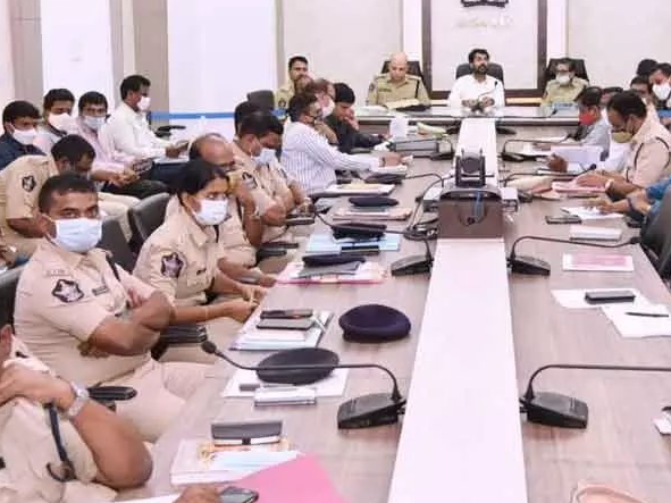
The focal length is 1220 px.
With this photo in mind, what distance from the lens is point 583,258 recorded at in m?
4.49

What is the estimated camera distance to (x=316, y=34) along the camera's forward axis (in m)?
14.3

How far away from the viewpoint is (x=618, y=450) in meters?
2.47

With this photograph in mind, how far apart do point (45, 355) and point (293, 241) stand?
218 cm

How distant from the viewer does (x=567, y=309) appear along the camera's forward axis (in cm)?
367

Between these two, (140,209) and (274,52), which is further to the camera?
(274,52)

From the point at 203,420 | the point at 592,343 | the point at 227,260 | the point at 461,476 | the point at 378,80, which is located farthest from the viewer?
the point at 378,80

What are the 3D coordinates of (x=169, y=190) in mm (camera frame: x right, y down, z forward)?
(-1115, -413, 8296)

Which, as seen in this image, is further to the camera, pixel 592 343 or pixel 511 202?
pixel 511 202

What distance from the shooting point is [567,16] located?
1385 centimetres

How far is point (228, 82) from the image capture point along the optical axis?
13172 mm

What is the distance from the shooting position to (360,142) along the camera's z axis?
8919 mm

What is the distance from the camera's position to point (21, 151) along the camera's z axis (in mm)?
7158

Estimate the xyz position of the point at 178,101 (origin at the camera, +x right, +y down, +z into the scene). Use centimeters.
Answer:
(-161, -154, 1265)

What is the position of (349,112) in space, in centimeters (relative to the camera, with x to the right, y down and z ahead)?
(10, -101, 893)

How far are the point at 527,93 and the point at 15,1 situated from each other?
6874mm

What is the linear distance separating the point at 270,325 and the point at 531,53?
11012 millimetres

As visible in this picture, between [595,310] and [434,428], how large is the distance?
1.57 m

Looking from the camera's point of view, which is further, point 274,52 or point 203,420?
point 274,52

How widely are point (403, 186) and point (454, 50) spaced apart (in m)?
7.60

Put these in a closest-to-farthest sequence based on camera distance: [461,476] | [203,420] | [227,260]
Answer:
[461,476]
[203,420]
[227,260]

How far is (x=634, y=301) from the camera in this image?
3716 millimetres

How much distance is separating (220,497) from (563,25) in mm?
12304
